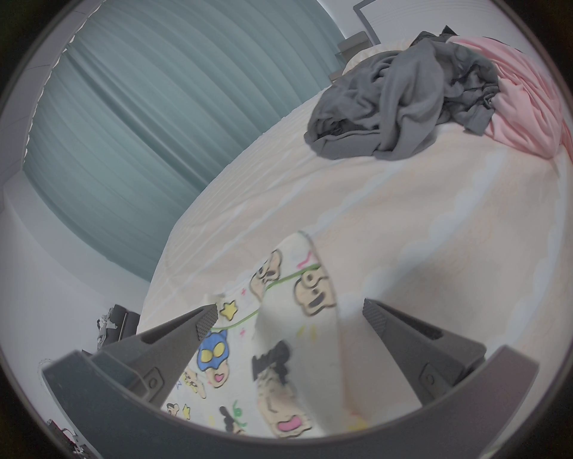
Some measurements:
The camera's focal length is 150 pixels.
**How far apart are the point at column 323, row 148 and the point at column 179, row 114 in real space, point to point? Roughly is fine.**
125 cm

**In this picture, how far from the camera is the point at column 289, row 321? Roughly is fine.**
10 cm

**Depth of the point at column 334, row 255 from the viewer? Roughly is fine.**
12 cm

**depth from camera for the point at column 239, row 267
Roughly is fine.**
18 cm

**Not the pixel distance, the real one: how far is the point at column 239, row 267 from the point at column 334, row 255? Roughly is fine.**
12 cm

